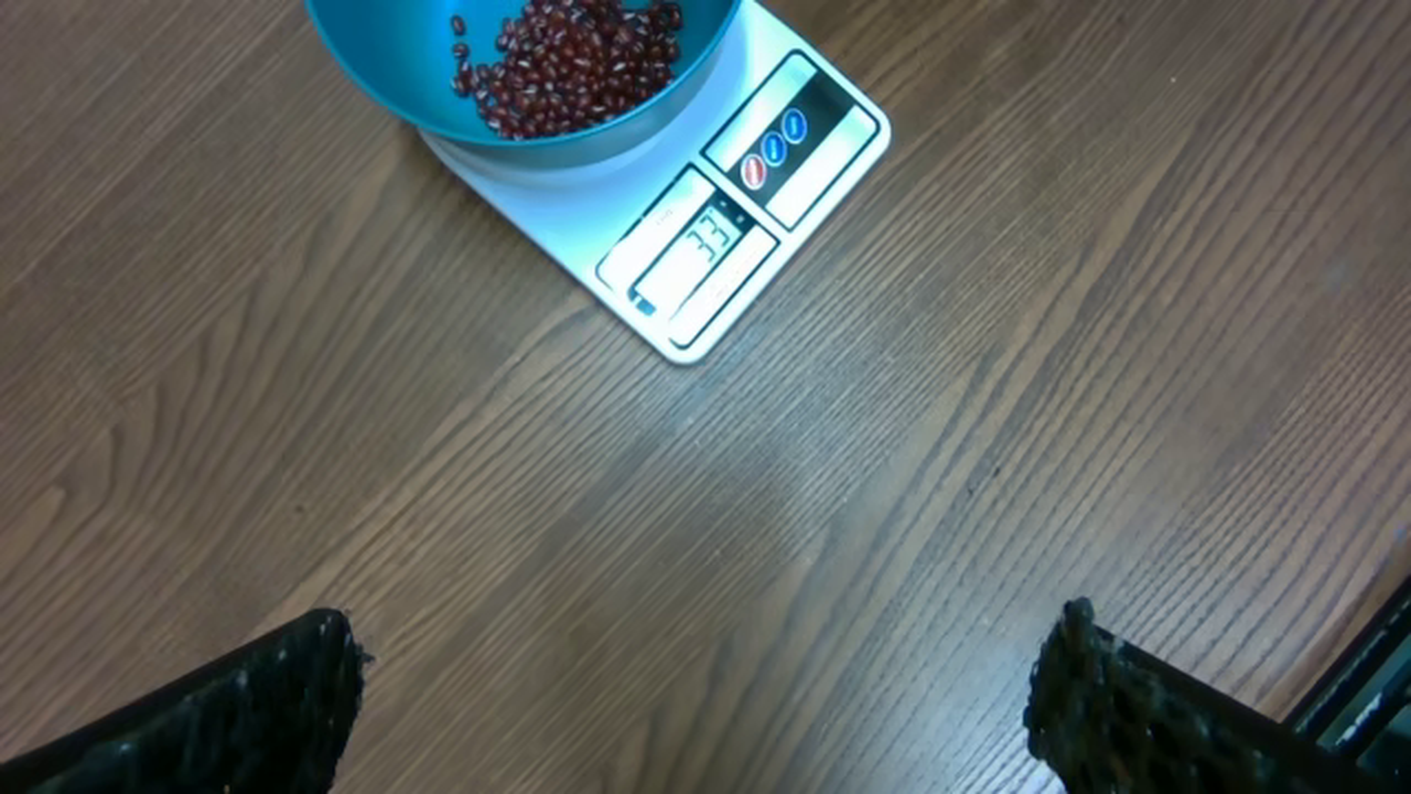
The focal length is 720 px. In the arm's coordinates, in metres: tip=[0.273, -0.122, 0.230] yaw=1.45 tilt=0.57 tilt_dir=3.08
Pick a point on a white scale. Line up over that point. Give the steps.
White scale: at (673, 223)
Where the gripper would land: (726, 532)
Gap right in the image ≈ -0.025 m
Gap up in the image ≈ 0.139 m
Image right, in the arm's axes = (cos(yaw), sin(yaw)) = (cos(1.45), sin(1.45)) = (0.121, 0.993)
Image up, in the arm's axes = (-sin(yaw), cos(yaw)) = (-0.993, 0.121)
Move = gap right * image right + gap up * image up = -0.025 * (0.121, 0.993) + 0.139 * (-0.993, 0.121) = (-0.141, -0.008) m
Goal = tip + move = (0.273, -0.122) + (-0.141, -0.008) = (0.132, -0.130) m
Distance to move = sqrt((-0.141)^2 + (-0.008)^2) = 0.141 m
Lined up to begin with (within 0.02 m)? 0.141 >= 0.02, so no
